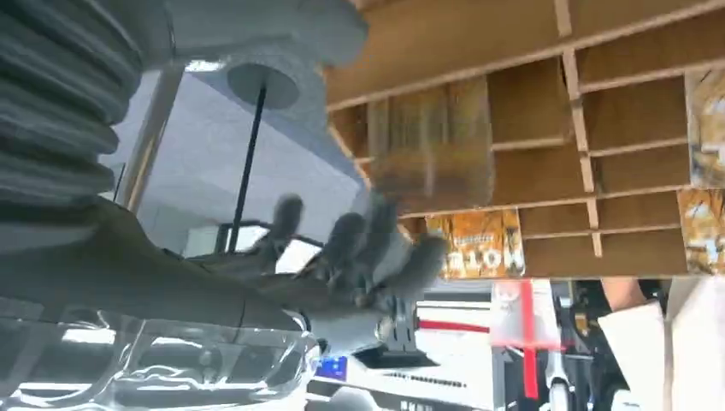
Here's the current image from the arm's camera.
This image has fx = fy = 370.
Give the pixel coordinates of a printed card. (474, 245)
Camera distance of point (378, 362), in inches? 46.8 inches or so.
